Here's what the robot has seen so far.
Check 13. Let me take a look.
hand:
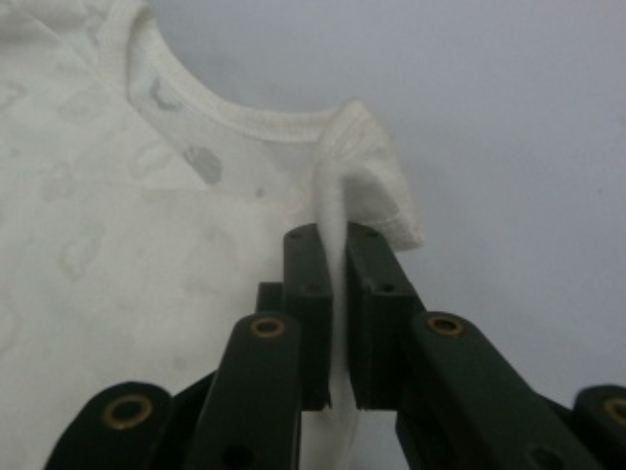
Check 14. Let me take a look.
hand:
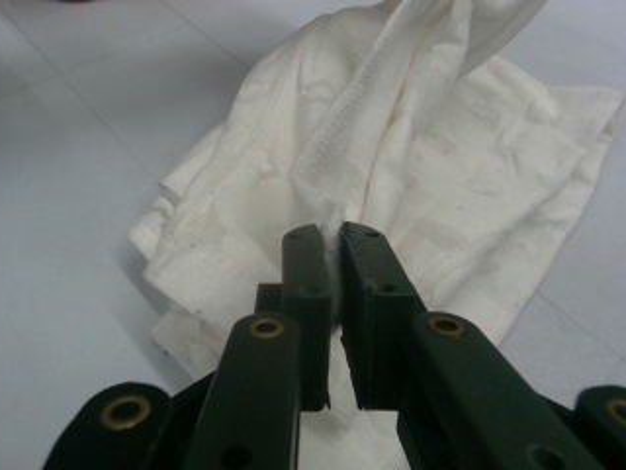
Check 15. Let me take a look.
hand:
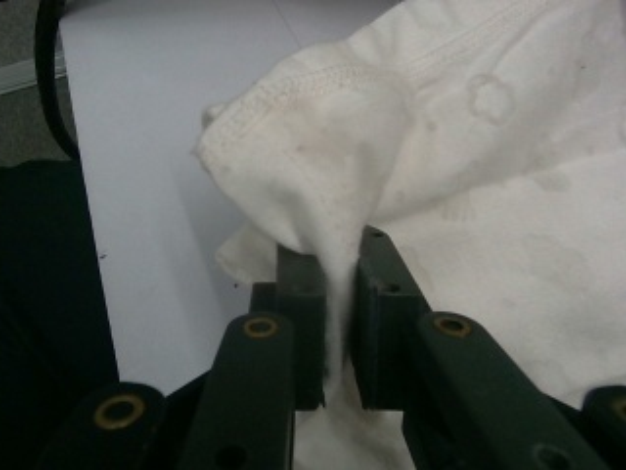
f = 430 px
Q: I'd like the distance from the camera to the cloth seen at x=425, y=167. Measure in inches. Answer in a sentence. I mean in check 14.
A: Its depth is about 8.5 inches.
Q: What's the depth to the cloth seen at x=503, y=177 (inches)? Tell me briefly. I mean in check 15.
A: Looks like 6.1 inches.
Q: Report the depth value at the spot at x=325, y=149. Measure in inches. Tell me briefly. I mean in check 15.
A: Looks like 3.8 inches.
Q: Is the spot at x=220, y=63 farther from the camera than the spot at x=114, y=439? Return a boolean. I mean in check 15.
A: true
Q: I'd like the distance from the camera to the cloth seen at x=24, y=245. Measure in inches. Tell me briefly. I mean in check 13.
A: Estimated at 5.1 inches.
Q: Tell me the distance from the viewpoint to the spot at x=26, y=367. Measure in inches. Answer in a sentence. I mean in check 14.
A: That's 6.0 inches.
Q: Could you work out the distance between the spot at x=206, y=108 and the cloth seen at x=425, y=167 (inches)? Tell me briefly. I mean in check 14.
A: Roughly 4.9 inches in a straight line.
